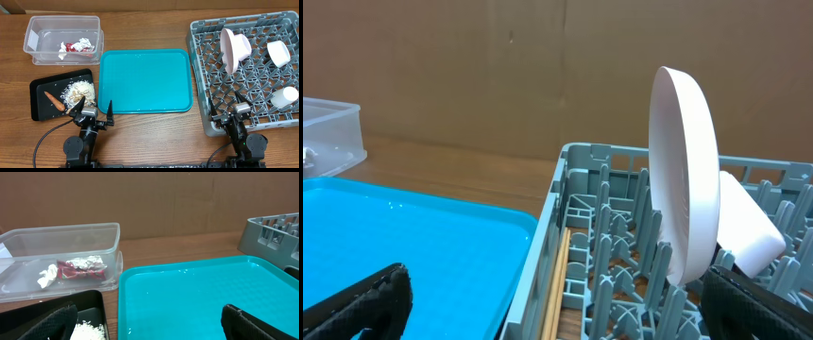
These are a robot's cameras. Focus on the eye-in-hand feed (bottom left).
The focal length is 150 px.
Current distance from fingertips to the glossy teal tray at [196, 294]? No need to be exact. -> 27 centimeters
